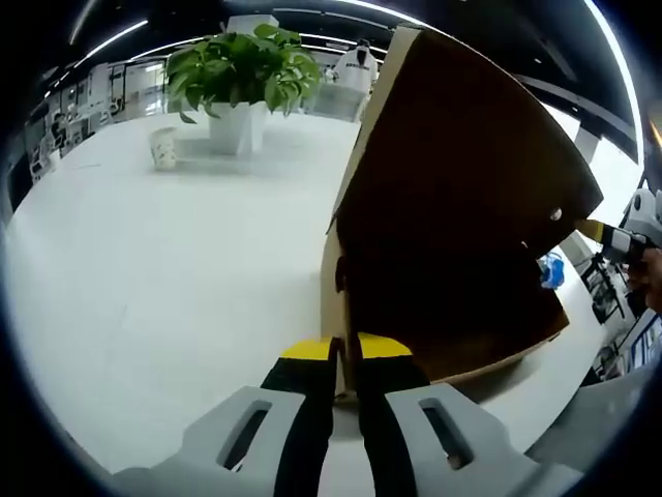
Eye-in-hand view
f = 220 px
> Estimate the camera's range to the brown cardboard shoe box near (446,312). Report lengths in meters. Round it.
Depth: 0.22 meters.
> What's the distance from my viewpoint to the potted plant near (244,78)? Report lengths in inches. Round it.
12 inches from the camera.
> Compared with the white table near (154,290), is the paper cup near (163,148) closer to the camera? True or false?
false
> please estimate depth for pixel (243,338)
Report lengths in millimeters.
The depth is 172 millimeters.
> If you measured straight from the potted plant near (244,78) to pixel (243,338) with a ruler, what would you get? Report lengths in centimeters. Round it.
About 42 centimeters apart.
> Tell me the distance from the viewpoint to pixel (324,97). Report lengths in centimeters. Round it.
Maybe 157 centimeters.
